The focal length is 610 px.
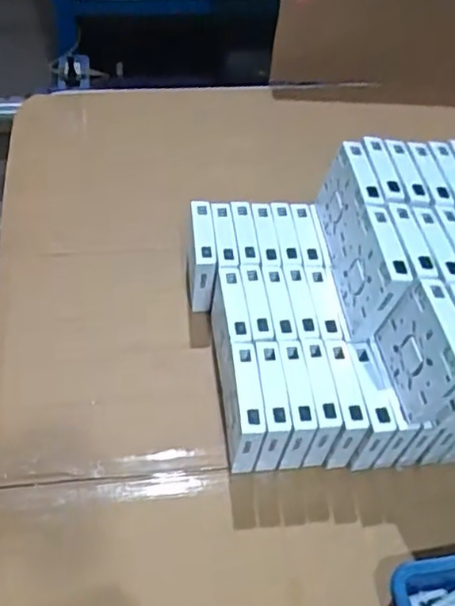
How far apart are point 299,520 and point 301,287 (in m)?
0.212

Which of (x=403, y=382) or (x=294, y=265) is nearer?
(x=403, y=382)

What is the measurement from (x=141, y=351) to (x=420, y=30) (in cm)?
65.7

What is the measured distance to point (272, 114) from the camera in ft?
3.021

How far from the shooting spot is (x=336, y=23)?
0.903m

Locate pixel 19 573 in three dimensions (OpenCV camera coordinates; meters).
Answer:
(-0.166, 0.215, 0.501)

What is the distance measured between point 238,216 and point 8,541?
1.228ft

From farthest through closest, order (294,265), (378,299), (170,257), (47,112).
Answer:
(47,112)
(170,257)
(294,265)
(378,299)

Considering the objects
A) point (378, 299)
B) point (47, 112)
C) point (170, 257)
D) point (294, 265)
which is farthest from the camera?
point (47, 112)

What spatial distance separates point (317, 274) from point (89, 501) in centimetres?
30.2

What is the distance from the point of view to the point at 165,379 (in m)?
0.639

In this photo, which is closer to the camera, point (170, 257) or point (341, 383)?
point (341, 383)

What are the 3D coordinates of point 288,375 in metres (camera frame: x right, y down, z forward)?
(0.053, 0.063, 0.547)

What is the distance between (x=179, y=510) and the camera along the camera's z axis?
21.78 inches

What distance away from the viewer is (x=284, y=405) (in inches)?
20.66

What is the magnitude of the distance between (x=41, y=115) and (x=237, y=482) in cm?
64.6

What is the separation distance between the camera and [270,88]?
96.6 centimetres

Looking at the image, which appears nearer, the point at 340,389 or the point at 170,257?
the point at 340,389

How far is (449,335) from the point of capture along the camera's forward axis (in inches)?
18.87

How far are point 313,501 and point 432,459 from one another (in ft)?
0.394

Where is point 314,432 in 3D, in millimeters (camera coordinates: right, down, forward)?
(72, 107, 523)

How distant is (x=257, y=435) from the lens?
51.6cm

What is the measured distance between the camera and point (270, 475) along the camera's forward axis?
22.74 inches
